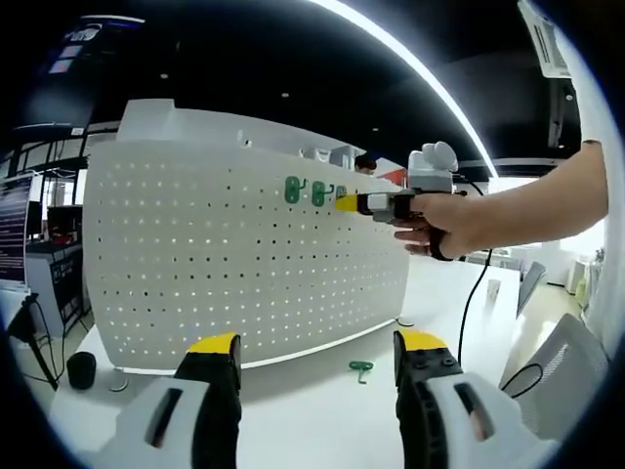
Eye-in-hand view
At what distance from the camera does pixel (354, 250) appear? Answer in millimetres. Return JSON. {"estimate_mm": 415}
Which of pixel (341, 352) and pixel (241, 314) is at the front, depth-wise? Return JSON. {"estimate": "pixel (241, 314)"}
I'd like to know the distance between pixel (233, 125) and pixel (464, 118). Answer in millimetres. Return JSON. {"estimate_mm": 3212}
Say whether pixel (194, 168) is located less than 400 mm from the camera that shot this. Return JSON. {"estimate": true}
